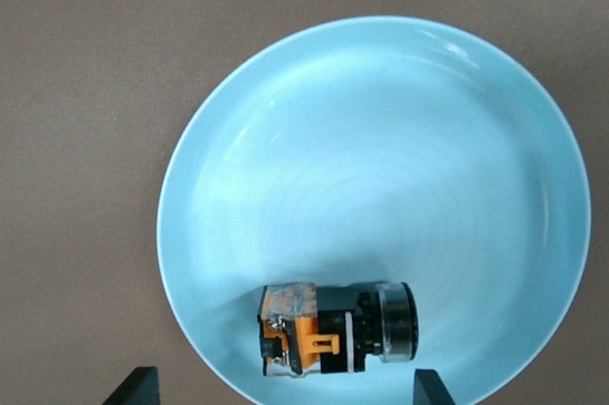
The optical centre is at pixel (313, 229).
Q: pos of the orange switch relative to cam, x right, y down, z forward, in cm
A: (1.0, 4.1, 17.7)
